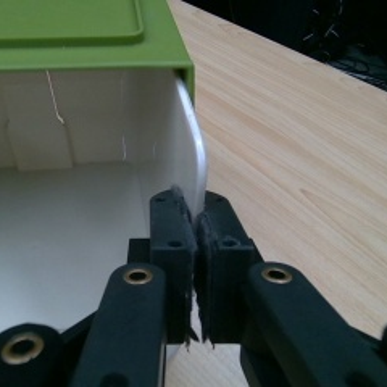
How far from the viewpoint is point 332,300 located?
199 millimetres

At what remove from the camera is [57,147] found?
226mm

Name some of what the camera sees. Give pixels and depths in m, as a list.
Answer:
- drawer (18, 234): 0.198 m

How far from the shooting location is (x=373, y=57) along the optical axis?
6.062 ft

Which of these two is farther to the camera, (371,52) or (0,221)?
(371,52)

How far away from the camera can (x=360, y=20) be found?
1709 millimetres

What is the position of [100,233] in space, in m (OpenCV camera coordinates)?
(-0.056, 0.024, 0.205)

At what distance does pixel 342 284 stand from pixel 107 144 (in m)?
0.168

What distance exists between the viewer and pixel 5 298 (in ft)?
0.565

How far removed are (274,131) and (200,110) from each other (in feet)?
0.214

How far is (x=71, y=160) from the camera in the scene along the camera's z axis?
0.772ft

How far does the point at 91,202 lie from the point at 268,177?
12.7 cm

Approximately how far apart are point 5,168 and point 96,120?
7.5 centimetres

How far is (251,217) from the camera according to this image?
232 millimetres

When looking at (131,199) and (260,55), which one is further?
(260,55)

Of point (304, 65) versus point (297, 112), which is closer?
point (297, 112)

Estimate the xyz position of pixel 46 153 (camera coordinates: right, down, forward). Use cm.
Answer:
(-9.9, -2.7, 22.7)

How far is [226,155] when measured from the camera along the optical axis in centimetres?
27.1
